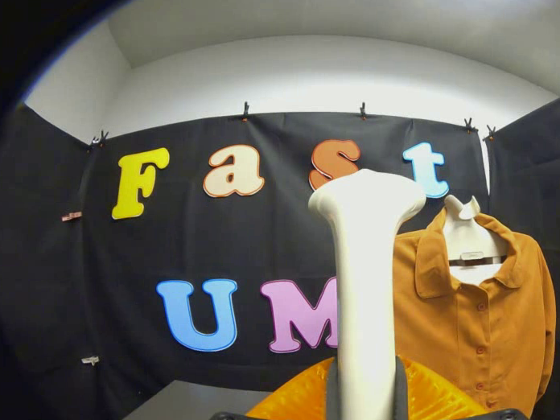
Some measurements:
Distance (the orange button-up shirt at pixel (x=480, y=323), the white garment steamer at pixel (x=364, y=298)) - 368 mm
depth to the white garment steamer at pixel (x=364, y=298) - 119 mm
the orange button-up shirt at pixel (x=480, y=323) z-depth - 299 mm
Distance (the spot at (x=415, y=63), the spot at (x=500, y=365)) - 1743 mm
